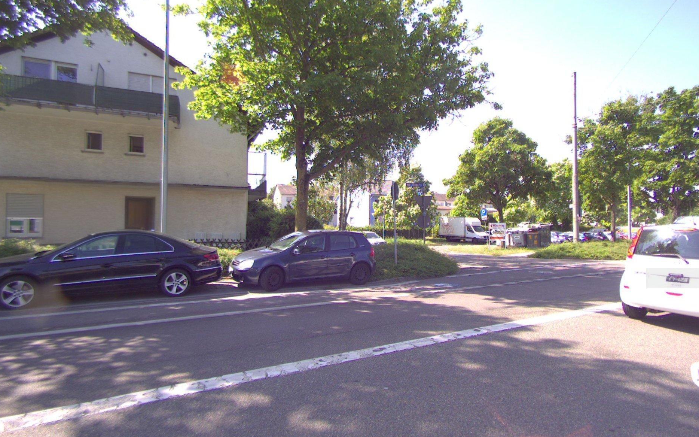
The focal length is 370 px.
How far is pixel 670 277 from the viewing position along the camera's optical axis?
5362mm

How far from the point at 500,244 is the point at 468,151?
24.8ft

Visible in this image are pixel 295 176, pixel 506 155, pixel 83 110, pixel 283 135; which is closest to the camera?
pixel 295 176

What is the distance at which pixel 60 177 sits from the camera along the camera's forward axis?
14.7 meters

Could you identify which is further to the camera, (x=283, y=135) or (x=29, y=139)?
(x=29, y=139)

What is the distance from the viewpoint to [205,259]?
28.7 feet

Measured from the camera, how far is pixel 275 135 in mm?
15868

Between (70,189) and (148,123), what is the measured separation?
13.6 ft

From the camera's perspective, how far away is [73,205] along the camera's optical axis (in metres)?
15.9

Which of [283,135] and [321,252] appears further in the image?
[283,135]

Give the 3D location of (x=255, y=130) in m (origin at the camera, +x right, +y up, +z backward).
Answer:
(-3.25, 2.92, -12.82)

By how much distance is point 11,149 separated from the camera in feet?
49.4

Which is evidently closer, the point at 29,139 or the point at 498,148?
the point at 29,139

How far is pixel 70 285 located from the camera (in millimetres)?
7413

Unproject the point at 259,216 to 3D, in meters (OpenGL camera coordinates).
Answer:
(-4.57, 0.11, -18.77)

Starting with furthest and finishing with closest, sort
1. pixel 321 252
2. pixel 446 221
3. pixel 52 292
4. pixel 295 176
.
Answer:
1. pixel 446 221
2. pixel 295 176
3. pixel 321 252
4. pixel 52 292

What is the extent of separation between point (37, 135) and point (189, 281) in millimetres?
12337

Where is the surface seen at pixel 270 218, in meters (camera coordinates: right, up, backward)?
(-3.66, 0.00, -17.09)

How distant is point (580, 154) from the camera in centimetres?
2379

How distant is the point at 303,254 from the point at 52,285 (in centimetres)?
522

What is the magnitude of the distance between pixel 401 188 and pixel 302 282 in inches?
1386

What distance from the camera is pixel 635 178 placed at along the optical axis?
26.7 meters

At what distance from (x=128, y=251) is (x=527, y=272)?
11532 mm
